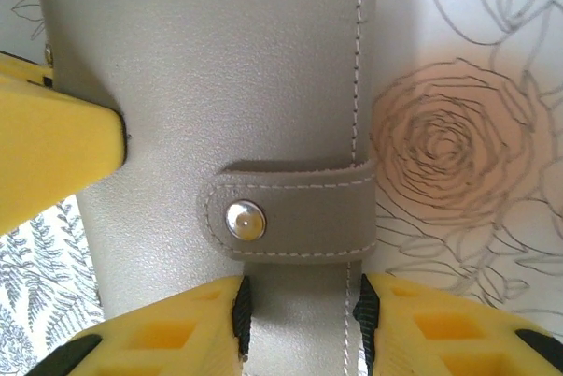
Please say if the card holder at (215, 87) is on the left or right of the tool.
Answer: Confirmed: left.
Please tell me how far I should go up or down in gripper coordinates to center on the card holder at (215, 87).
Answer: Move the gripper 5.1 cm up.
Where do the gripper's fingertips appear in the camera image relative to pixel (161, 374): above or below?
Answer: The gripper's fingertips appear above pixel (161, 374) in the camera image.
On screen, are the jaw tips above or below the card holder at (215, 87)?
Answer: In the image, the jaw tips are below the card holder at (215, 87).
